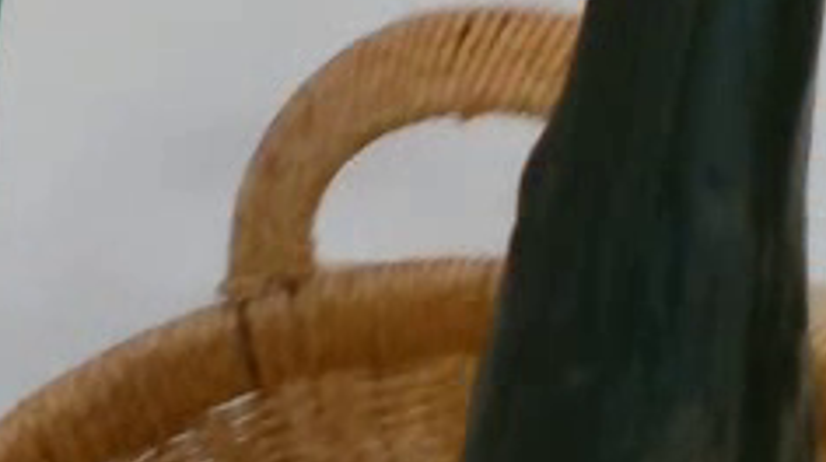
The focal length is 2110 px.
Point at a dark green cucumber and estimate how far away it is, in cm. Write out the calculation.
Location: (642, 432)
Opposite edges: (507, 283), (804, 297)
Apparent span = √((804 - 507)² + (297 - 283)²) = 297 px
Actual span ≈ 2.5 cm
Distance from the camera = focal length × actual span / apparent span = 2110 × 2.5 / 297 = 17.8 cm
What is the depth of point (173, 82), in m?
0.595
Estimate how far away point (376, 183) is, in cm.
55.9
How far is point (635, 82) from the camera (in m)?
0.181
